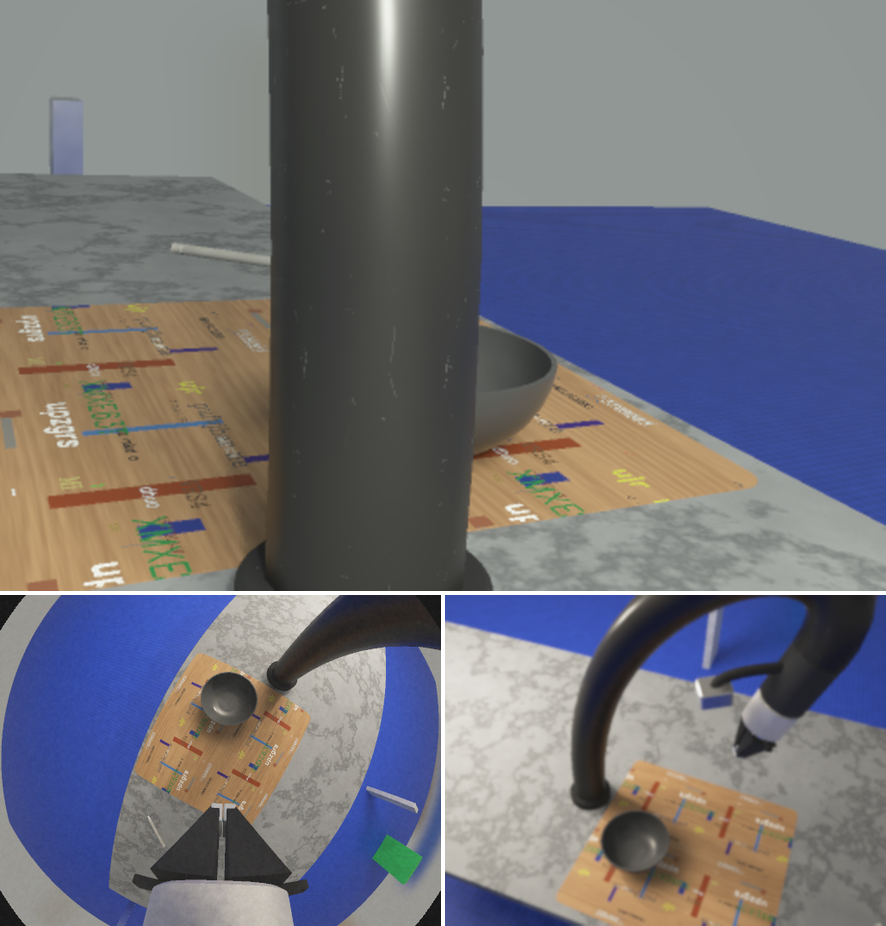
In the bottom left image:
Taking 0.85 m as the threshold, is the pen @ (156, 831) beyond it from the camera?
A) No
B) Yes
A)
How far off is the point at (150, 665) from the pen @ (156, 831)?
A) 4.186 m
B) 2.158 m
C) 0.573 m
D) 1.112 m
D)
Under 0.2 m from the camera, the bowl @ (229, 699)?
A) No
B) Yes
A)
